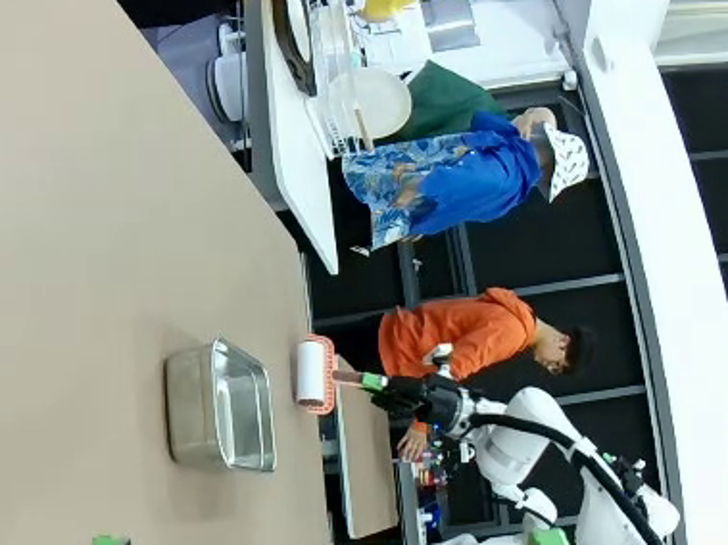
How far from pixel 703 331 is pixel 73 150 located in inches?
189.72

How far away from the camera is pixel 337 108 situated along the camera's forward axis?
7.576 feet

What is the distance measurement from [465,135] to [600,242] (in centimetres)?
290.4

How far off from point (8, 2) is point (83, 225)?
0.19 metres

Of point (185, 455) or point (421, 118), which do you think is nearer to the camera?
point (185, 455)

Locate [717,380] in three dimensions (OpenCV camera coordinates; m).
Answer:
(2.479, 0.694, 4.415)

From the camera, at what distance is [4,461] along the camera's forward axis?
0.37 m

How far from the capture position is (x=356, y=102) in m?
2.70

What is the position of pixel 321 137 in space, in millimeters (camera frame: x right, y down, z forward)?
(-124, -410, 2081)

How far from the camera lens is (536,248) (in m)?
5.20

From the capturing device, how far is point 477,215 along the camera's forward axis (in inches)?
95.54

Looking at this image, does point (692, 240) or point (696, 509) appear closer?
point (696, 509)

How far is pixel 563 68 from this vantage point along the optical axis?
5.35m

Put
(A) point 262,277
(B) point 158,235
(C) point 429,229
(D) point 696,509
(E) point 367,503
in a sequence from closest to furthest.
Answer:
(B) point 158,235, (A) point 262,277, (E) point 367,503, (C) point 429,229, (D) point 696,509

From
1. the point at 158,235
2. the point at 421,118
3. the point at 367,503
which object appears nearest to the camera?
the point at 158,235

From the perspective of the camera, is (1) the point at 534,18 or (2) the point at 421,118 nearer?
(2) the point at 421,118

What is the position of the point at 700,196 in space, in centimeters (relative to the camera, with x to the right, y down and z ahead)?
(254.1, -62.5, 487.4)

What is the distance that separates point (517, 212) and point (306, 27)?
3.63 metres

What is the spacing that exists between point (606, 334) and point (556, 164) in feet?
9.19

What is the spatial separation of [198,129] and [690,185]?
4.84m

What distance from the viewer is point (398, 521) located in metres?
3.12

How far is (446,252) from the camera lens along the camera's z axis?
5.34 metres

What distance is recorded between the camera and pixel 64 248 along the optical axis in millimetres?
497
